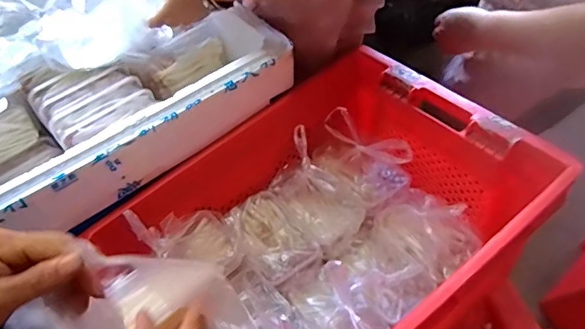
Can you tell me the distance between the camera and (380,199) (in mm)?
866

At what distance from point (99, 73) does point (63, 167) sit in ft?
0.810

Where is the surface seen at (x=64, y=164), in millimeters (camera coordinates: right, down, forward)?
(-306, 0, 633)

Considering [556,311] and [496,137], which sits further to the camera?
[556,311]

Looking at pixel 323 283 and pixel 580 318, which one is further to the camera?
pixel 580 318

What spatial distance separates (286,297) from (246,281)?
0.241 feet

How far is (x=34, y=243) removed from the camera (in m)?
0.315

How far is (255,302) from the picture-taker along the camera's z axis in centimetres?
77.6

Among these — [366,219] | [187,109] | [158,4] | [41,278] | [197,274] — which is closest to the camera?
[41,278]

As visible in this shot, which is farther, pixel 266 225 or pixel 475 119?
pixel 266 225

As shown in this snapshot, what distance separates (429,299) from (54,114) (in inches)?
24.63

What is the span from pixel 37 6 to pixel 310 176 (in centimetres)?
57.9

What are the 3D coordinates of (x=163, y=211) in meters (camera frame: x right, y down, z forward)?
(-0.211, 0.076, 0.775)

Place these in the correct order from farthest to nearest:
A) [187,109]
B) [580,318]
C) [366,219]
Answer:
[580,318], [366,219], [187,109]

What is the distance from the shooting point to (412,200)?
896 mm

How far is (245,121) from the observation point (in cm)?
80.7

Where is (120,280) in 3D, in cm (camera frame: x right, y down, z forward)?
(-21.1, 14.2, 57.6)

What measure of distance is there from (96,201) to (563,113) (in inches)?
34.61

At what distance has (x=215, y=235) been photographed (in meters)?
0.797

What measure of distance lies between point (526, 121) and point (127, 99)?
2.506 ft

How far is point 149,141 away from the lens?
69.3cm

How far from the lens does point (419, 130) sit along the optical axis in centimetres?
83.8

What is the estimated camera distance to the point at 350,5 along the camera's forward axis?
2.544 feet
